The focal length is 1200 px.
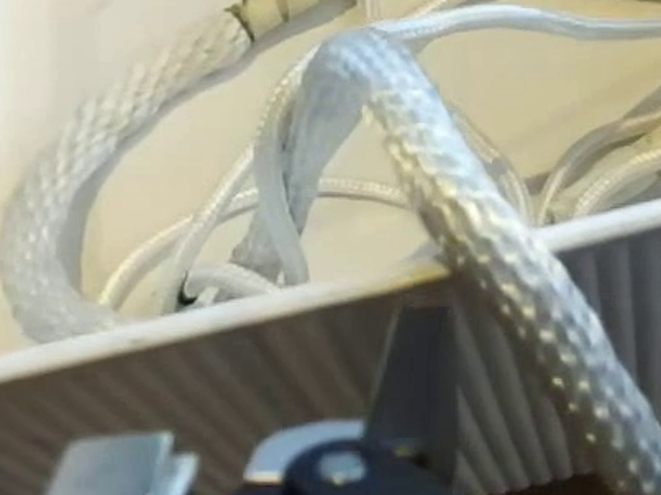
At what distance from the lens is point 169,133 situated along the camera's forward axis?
0.438 meters

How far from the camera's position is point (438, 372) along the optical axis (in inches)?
5.50

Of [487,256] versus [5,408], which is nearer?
[487,256]

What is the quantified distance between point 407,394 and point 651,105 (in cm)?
28.4

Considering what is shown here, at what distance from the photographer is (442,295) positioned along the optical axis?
20.6 centimetres

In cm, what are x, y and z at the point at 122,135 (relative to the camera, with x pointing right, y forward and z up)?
(-7.0, 43.7, 3.9)

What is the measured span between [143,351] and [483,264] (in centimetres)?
6.2

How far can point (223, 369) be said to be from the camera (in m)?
0.224

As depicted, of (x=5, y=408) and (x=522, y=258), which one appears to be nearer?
(x=522, y=258)

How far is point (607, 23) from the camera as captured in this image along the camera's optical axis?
0.408m

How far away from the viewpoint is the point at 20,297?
15.63 inches

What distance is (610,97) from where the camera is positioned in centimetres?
39.7

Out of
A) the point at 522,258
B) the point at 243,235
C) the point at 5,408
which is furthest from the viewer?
the point at 243,235

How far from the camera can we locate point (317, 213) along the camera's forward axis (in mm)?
401

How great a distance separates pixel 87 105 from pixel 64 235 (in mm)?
56

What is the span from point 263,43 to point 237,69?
0.045 ft

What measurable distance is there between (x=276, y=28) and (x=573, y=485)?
20.9cm

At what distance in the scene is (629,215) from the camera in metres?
0.204

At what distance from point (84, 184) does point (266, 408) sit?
0.210m

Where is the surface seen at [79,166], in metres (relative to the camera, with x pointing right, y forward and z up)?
(-0.082, 0.430, 0.028)

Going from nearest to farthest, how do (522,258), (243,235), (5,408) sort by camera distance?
1. (522,258)
2. (5,408)
3. (243,235)

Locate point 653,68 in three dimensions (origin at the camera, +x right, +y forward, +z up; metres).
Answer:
(0.110, 0.399, 0.062)
